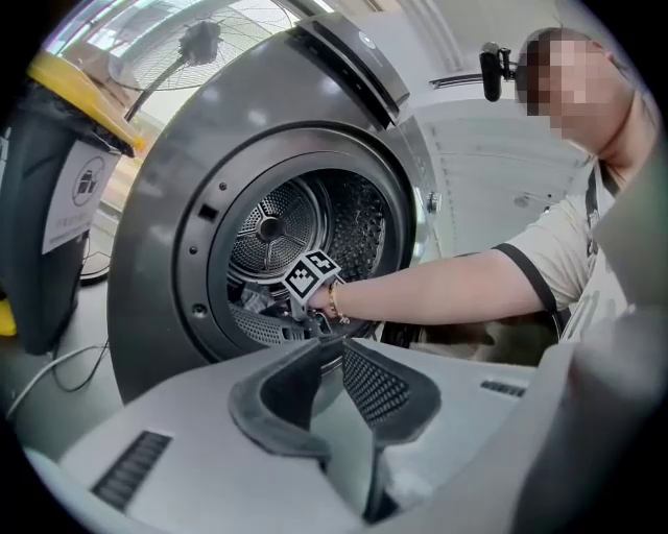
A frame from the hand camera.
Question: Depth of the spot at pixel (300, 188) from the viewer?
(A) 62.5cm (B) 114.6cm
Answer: (A)

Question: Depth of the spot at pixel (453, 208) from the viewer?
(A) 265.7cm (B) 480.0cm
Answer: (A)

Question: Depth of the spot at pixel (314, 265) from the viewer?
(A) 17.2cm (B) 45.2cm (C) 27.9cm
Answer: (C)

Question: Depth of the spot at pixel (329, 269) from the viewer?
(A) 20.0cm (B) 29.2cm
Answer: (B)

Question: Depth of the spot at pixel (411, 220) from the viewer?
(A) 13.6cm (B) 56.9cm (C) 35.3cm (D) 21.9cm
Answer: (C)

